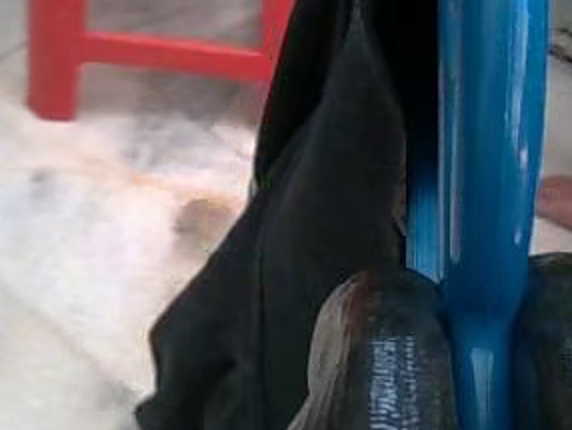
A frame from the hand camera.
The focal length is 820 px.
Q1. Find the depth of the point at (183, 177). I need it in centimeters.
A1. roughly 102.0 cm

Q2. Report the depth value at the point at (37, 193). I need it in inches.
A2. roughly 38.6 in

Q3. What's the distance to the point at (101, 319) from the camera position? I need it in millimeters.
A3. roughly 902 mm

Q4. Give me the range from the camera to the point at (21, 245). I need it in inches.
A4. roughly 37.1 in

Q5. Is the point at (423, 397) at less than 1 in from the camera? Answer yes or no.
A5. no

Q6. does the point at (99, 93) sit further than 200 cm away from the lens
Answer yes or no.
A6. no

